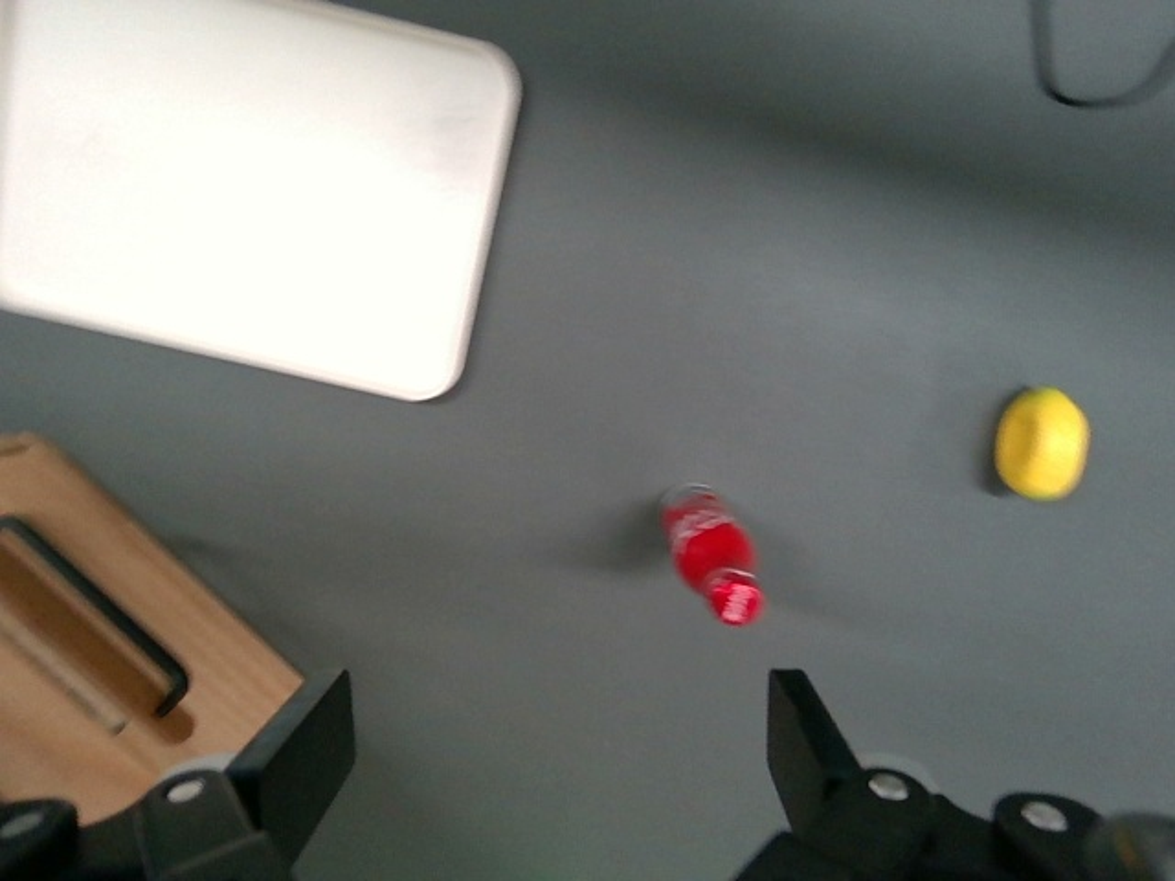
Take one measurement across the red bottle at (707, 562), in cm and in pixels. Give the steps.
Real size: about 5.2 cm
Endpoints: (685, 580), (745, 533)
Size in the image = sqrt((745 - 685)^2 + (580 - 533)^2) = 76 px
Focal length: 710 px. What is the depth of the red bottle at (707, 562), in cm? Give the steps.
Depth = focal length * real size / size in the image = 710 * 5.2 / 76 = 48.6 cm
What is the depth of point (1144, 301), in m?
0.557
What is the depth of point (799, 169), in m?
0.540
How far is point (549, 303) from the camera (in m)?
0.556
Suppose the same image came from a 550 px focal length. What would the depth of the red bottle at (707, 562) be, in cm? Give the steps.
Depth = focal length * real size / size in the image = 550 * 5.2 / 76 = 37.6 cm
